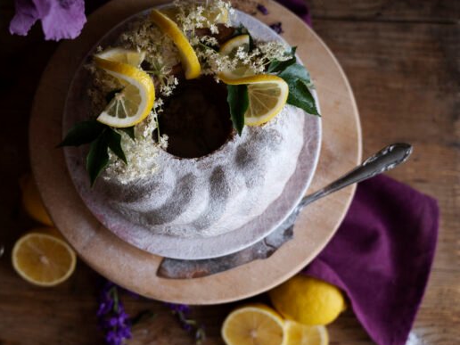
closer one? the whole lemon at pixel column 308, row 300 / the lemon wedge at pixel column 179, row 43 Looks like the lemon wedge.
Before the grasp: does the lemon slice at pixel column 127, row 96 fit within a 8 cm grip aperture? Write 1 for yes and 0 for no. 1
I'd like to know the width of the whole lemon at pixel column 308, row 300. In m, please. Best guess: 0.051 m.
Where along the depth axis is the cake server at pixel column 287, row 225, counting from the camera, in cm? The depth is 90.8 cm.
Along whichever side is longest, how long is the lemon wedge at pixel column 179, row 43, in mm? 68 mm, roughly.
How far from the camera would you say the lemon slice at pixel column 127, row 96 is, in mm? Maybe 765 mm.
